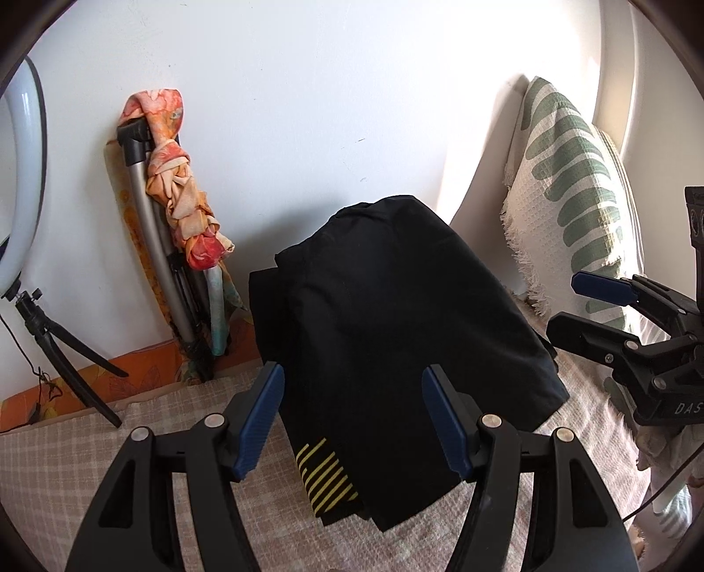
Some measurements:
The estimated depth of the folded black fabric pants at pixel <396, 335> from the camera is 208 mm.
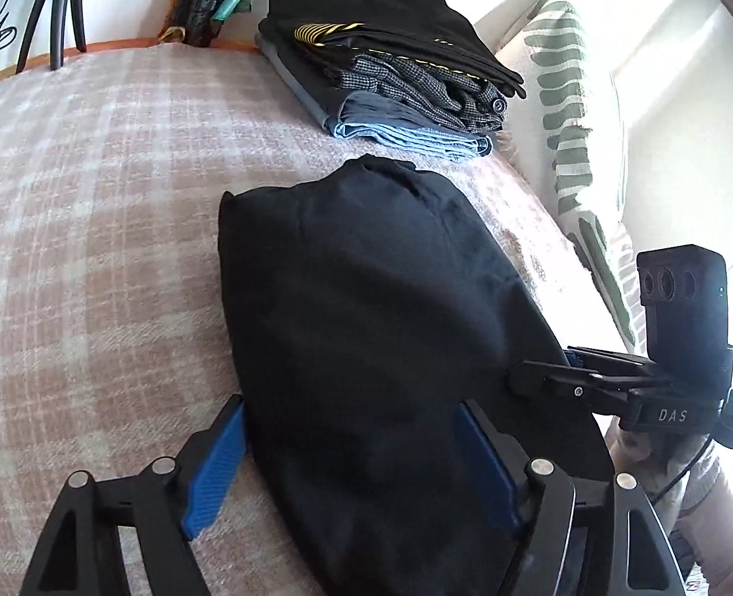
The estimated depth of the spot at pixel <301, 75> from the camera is 243 mm.
